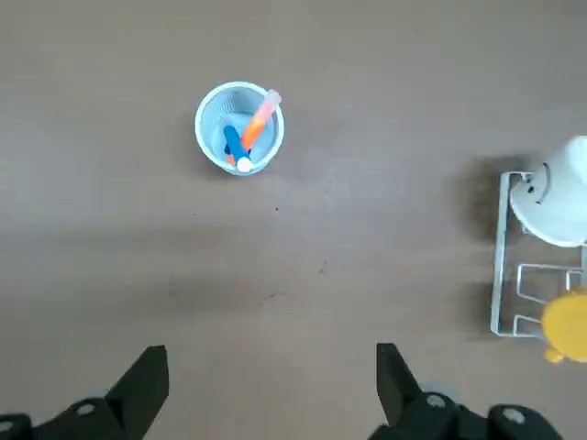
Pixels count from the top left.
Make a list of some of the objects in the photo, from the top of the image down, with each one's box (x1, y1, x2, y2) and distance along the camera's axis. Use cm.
- light blue cup: [194, 82, 284, 176]; 39.3 cm
- orange marker: [227, 90, 282, 165]; 37.0 cm
- blue marker: [224, 125, 252, 172]; 34.0 cm
- white cup: [510, 136, 587, 248]; 36.8 cm
- white wire rack: [491, 171, 587, 338]; 50.1 cm

